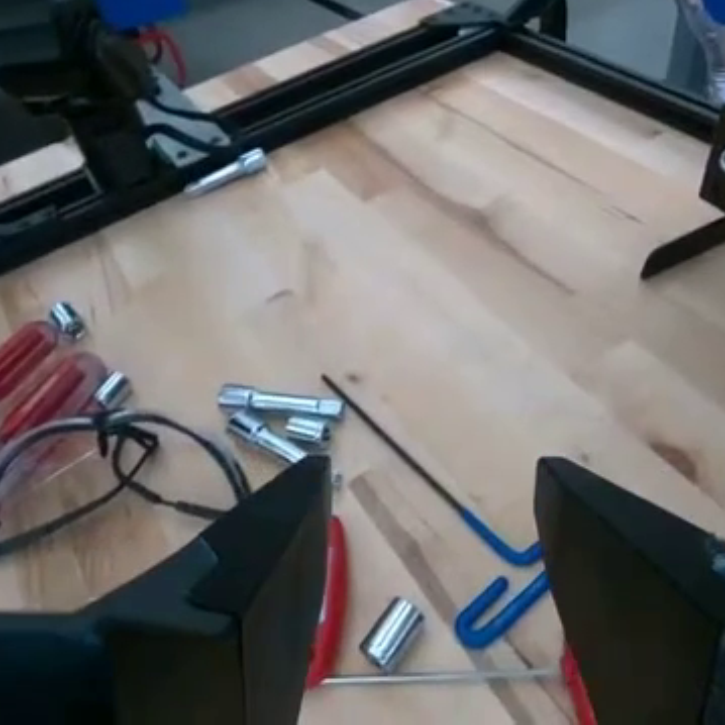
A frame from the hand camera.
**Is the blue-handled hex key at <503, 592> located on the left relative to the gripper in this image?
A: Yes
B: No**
B

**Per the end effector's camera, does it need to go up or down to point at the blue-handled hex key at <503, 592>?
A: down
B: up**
A

